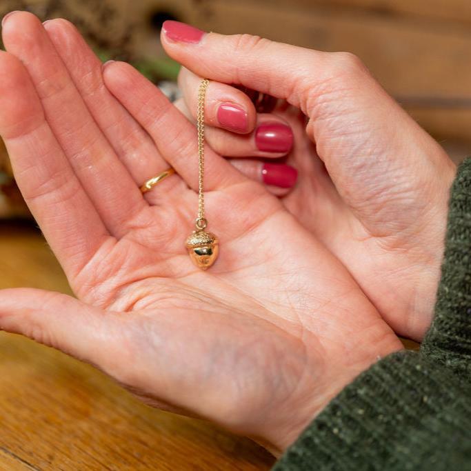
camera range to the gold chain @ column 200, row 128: 15.3 in
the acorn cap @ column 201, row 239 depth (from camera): 14.5 in
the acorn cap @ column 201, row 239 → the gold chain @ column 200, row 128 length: 2.0 in
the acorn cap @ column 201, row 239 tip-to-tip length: 0.5 in
